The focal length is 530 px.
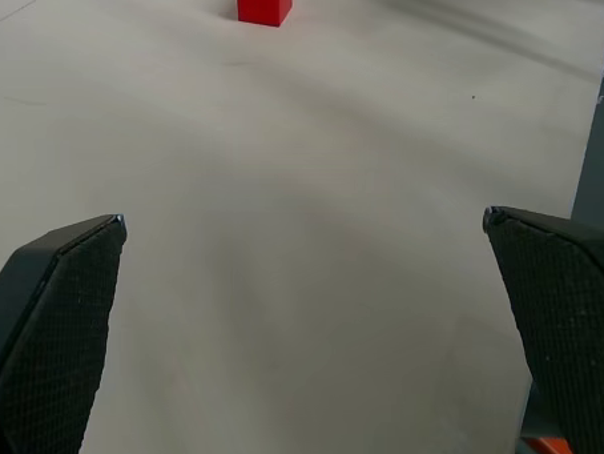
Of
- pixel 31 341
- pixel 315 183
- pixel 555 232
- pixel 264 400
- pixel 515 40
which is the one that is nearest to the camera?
pixel 31 341

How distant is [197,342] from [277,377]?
33mm

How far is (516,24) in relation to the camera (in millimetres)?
351

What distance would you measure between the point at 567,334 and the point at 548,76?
28.2cm

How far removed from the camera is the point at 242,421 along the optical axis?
0.590 ft

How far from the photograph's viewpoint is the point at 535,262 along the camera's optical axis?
0.290ft

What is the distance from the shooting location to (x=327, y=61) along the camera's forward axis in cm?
31.9

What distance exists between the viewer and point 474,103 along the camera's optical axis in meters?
0.299

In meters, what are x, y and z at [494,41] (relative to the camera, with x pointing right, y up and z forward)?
(0.123, 0.119, 0.339)

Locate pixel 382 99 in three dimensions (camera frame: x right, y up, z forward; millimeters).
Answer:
(45, 73, 298)

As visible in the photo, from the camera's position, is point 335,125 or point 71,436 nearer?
point 71,436

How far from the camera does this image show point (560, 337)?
8.1cm

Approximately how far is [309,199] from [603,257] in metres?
0.177

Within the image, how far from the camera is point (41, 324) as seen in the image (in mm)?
63

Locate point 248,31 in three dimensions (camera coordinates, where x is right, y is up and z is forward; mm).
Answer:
(-36, 130, 340)

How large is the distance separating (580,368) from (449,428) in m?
0.119

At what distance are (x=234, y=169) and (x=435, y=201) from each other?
0.097 metres

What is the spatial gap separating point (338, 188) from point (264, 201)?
36 mm

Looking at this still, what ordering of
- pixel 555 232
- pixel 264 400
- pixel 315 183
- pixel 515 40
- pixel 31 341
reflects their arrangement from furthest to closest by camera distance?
pixel 515 40 → pixel 315 183 → pixel 264 400 → pixel 555 232 → pixel 31 341

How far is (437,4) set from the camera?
14.33 inches

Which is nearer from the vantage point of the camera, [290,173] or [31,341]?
[31,341]

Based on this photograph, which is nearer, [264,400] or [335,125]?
[264,400]

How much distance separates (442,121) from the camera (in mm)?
287
